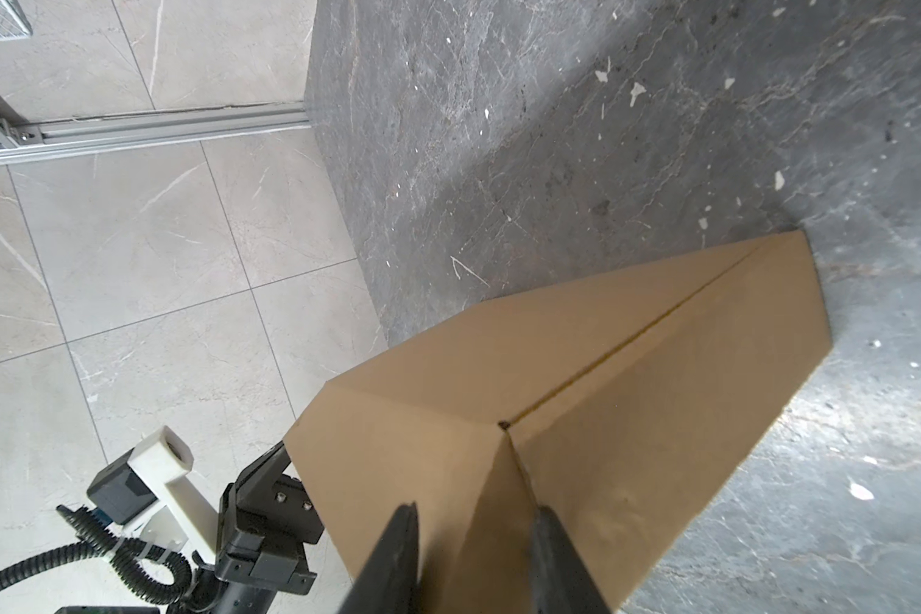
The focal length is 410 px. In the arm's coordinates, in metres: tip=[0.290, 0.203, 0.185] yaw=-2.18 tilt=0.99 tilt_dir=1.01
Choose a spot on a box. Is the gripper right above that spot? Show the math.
Box: at (613, 381)
Going straight down, the gripper lands at: (472, 526)
Offset right in the picture ~ -0.001 m
Offset up in the picture ~ 0.019 m
Picture right, in the arm's axes = (cos(yaw), sin(yaw)) = (cos(-2.18), sin(-2.18)) = (-0.572, -0.820)
Picture up, in the arm's axes = (-sin(yaw), cos(yaw)) = (0.820, -0.572)
Move = offset right * picture right + offset up * picture up = -0.001 * (-0.572, -0.820) + 0.019 * (0.820, -0.572) = (0.016, -0.010) m
Goal = tip + move = (0.290, 0.203) + (0.016, -0.010) = (0.306, 0.193) m
Distance to move = sqrt(0.016**2 + (-0.010)**2) = 0.019 m
Lined up (within 0.02 m)? 0.019 < 0.02, so yes
